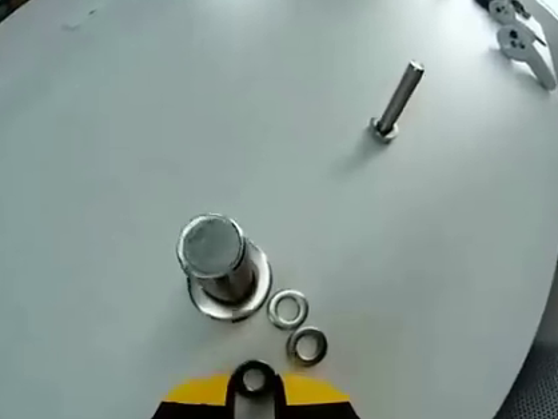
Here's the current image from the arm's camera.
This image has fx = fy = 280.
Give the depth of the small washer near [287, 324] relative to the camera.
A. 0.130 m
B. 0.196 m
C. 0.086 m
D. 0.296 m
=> A. 0.130 m
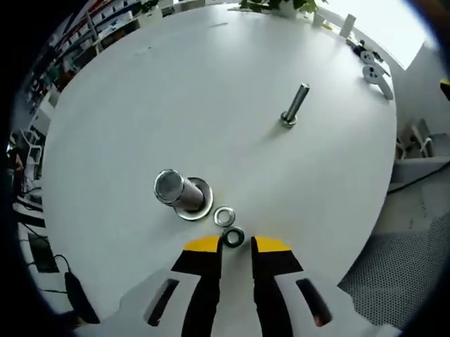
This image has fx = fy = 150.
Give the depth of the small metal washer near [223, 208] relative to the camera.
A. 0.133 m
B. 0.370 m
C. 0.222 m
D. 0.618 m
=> A. 0.133 m
